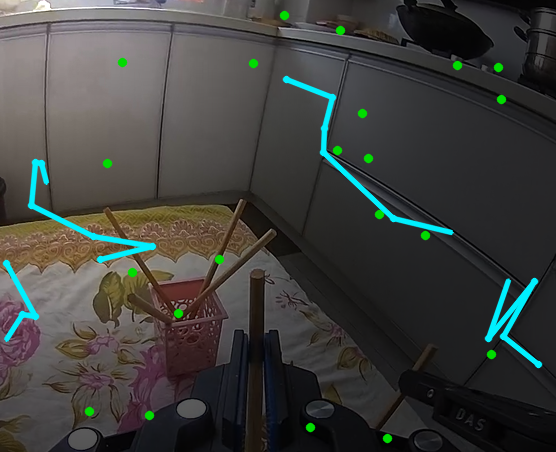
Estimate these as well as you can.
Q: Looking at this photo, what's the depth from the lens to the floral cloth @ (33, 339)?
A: Approx. 37.5 cm.
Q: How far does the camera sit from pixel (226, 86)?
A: Approx. 118.6 cm.
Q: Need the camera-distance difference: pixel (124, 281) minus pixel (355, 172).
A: Approx. -46.1 cm.
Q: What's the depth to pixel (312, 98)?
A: Approx. 109.1 cm.
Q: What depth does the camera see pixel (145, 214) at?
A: Approx. 70.3 cm.
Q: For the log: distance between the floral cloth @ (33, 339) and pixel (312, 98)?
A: Approx. 102.1 cm.
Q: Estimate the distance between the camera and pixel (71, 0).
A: Approx. 109.7 cm.
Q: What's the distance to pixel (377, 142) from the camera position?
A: Approx. 90.4 cm.
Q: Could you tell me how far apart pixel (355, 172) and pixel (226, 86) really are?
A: Approx. 57.1 cm.
